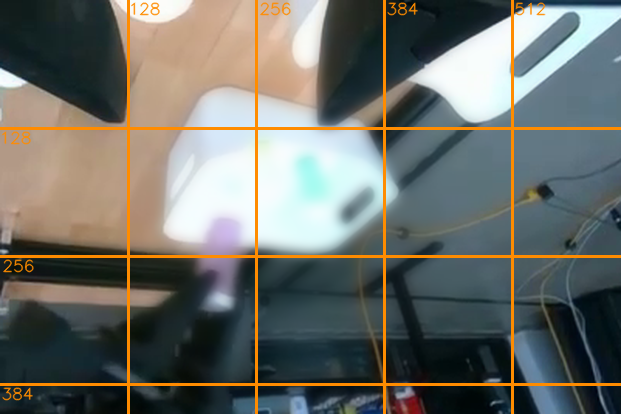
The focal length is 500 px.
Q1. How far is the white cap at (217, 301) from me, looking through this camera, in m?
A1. About 0.341 meters

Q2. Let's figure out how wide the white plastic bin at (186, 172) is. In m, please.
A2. About 0.212 meters

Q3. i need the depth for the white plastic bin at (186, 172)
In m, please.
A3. About 0.435 meters

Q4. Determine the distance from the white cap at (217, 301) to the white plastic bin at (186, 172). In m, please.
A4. About 0.134 meters

